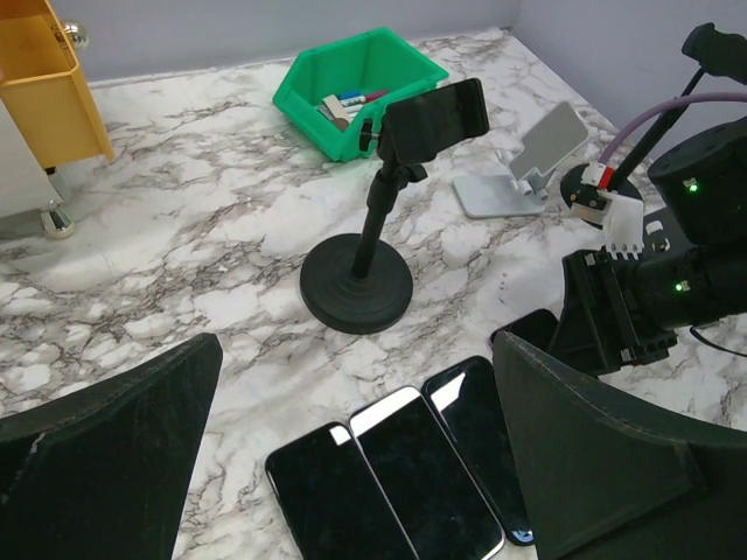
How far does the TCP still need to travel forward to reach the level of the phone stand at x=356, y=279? Roughly 0.208 metres.
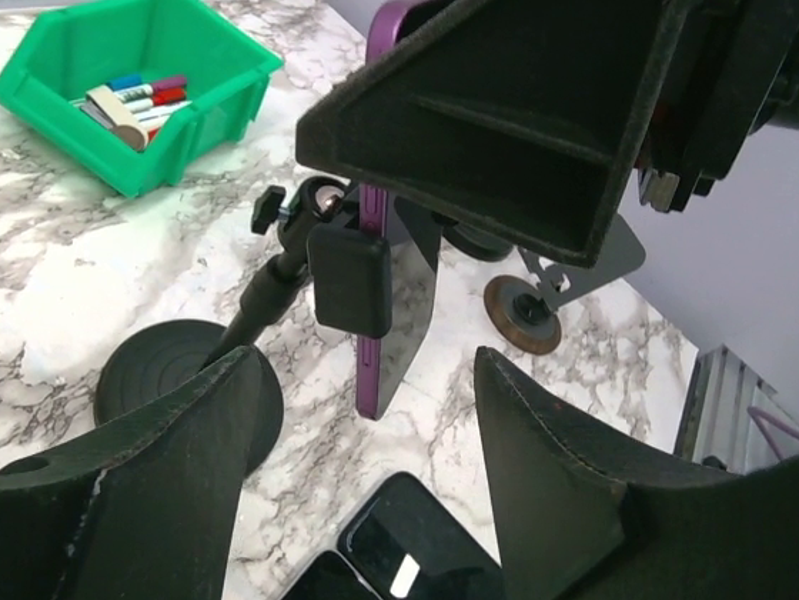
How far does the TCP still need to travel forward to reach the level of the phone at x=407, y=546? Roughly 0.021 metres.
